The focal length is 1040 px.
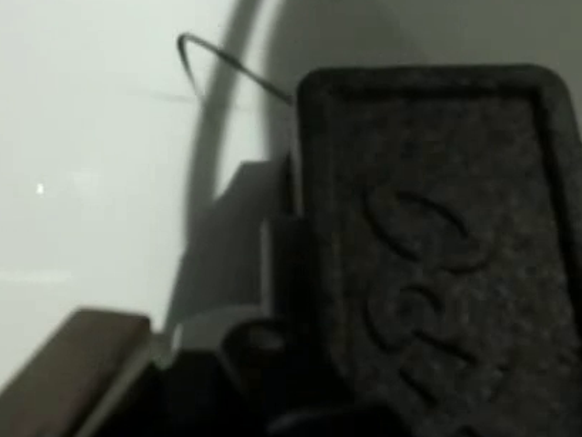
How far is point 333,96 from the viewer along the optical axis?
16.8 centimetres

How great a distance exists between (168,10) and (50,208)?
2.20 inches

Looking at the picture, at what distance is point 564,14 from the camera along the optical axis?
0.247m

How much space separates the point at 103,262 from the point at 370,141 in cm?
8.6

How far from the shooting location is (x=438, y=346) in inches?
5.95

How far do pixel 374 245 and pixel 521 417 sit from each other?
0.107 ft

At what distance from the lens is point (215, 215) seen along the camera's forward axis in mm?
233

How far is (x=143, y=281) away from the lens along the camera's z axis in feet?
0.749

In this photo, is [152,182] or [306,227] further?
[152,182]

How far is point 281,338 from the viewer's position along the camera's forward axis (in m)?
0.123

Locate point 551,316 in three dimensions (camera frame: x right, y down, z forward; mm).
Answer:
(38, 14, 153)

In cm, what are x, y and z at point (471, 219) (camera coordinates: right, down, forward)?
(2.8, 0.0, 16.0)

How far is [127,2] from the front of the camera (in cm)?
25.0

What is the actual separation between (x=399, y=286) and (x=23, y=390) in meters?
0.062

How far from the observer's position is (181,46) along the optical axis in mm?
245

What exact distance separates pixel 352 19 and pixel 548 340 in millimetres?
118

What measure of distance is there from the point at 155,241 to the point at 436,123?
0.278ft

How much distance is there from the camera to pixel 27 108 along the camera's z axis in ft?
0.791

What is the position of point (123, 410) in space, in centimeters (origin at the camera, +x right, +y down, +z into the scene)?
(-1.8, 2.0, 11.0)

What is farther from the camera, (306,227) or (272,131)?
(272,131)
